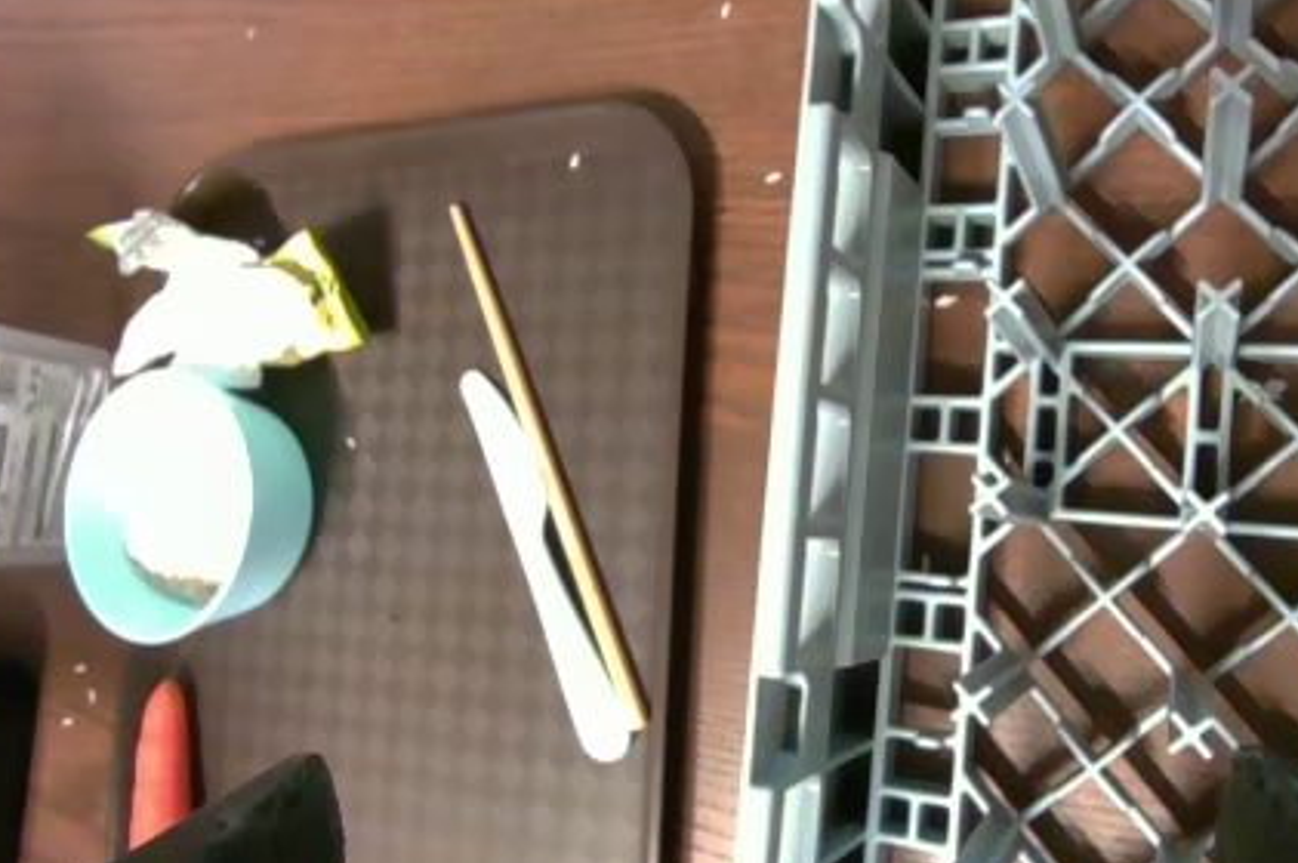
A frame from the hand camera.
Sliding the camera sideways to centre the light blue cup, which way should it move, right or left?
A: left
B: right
A
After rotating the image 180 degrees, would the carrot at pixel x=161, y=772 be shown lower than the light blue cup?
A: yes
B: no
B
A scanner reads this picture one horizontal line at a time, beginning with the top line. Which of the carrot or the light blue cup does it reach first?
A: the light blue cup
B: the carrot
A
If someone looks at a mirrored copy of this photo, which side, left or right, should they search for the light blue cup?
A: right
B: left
A
